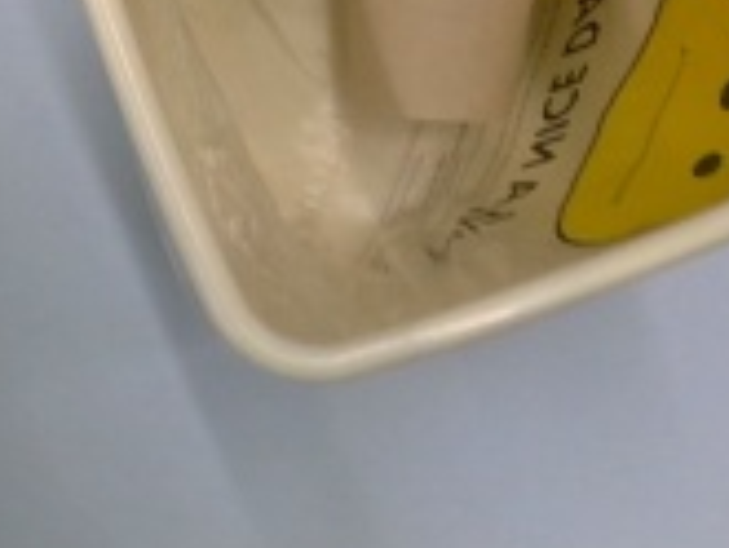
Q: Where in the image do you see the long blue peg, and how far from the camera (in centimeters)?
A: I can't see the long blue peg here.
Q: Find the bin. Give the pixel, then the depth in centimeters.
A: (311, 338), 22.5 centimetres
